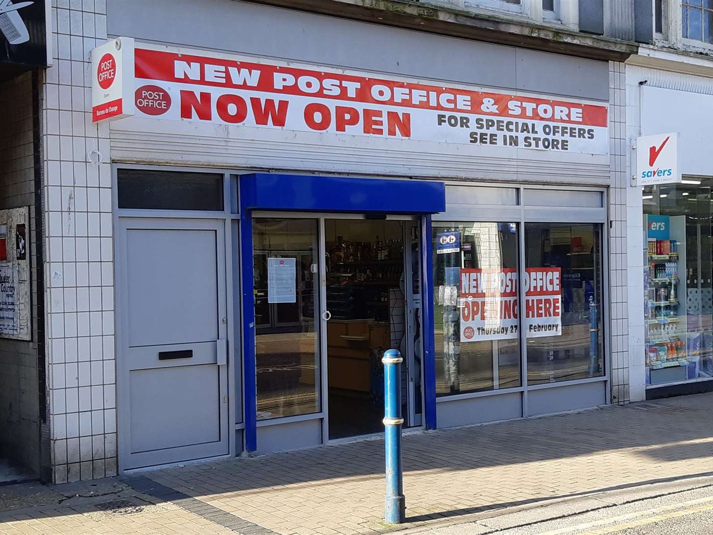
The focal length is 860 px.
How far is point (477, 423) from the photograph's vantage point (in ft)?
34.3

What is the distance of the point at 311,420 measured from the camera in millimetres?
9055

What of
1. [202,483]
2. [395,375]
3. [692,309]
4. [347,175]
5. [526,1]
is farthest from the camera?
[692,309]

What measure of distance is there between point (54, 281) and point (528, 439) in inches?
209

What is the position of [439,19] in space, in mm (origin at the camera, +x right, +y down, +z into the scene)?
(944, -2828, 9809)

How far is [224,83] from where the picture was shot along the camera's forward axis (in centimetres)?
843

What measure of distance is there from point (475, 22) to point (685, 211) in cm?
499

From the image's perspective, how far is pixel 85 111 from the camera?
299 inches

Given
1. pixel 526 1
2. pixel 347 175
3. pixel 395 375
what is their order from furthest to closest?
pixel 526 1
pixel 347 175
pixel 395 375

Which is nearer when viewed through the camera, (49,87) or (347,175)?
(49,87)

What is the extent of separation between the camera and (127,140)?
7.84 meters

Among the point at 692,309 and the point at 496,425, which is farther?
the point at 692,309

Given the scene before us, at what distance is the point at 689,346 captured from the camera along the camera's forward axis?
42.8 feet

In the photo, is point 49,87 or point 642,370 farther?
point 642,370

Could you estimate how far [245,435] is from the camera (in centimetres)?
851

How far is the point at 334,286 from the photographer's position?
1230 centimetres

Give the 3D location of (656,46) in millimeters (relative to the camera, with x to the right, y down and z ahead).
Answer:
(4241, -3129, 12248)

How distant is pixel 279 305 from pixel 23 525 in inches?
136

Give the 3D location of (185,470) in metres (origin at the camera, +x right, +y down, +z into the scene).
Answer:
(-1.59, 1.89, 8.00)

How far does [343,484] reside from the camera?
758 cm

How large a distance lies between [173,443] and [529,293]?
5.11m

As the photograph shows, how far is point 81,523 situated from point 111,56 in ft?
12.3

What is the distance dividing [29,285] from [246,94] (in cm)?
279
